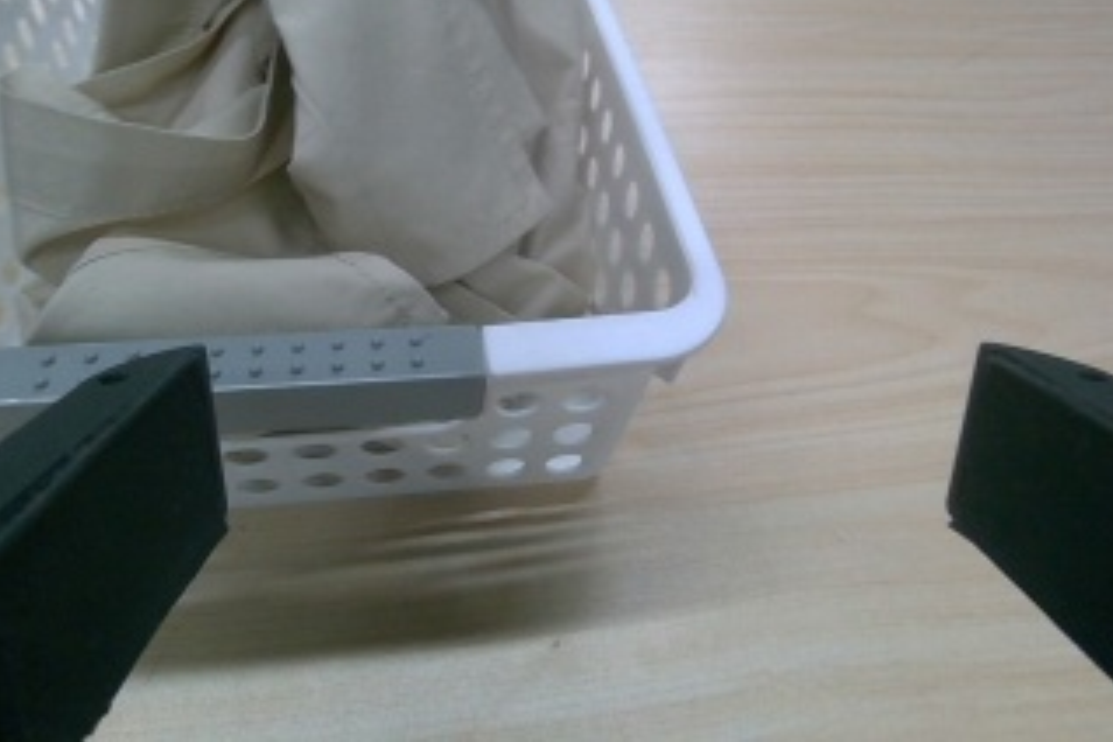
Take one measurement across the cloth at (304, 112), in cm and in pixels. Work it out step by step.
True size ≈ 12.7 cm
Edge pixels: (6, 126), (579, 100)
Apparent size = √((579 - 6)² + (126 - 100)²) = 574 px
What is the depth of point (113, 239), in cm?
13.3
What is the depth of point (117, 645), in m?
0.067
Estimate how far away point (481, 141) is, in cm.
16.6
